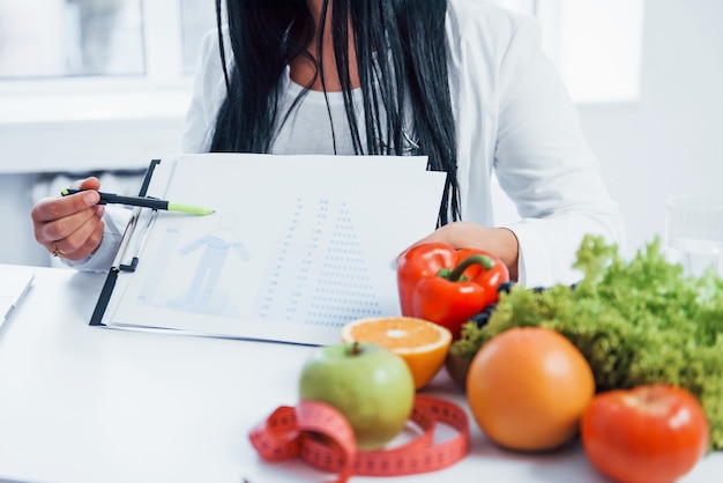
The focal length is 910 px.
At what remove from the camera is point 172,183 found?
3.81 ft

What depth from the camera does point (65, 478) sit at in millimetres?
718

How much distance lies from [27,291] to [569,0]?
1740mm

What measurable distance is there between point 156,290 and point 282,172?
21cm

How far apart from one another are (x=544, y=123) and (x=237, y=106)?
0.49 m

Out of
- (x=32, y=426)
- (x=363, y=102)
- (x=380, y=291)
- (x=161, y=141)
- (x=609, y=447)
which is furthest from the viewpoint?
(x=161, y=141)

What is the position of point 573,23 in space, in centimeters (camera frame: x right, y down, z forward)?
(57, -59, 245)

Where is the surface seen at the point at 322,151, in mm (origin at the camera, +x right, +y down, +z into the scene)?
(-62, -144, 1456)

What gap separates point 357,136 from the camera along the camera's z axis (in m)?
1.37

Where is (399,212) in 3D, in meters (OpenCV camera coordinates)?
(0.04, -0.03, 1.05)

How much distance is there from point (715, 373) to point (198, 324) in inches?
22.3

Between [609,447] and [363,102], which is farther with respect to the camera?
[363,102]

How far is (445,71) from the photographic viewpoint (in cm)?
139

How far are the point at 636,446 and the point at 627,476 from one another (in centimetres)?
3

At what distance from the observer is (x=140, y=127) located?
2320 millimetres

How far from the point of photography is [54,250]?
1.24m

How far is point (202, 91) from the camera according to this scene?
1621 mm

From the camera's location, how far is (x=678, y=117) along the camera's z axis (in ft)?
7.79

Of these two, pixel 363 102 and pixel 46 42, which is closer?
pixel 363 102

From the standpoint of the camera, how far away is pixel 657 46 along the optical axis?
231cm

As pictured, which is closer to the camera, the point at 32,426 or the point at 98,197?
the point at 32,426

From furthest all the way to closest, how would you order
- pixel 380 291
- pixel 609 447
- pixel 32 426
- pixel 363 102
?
pixel 363 102
pixel 380 291
pixel 32 426
pixel 609 447

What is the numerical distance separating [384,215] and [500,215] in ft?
4.53
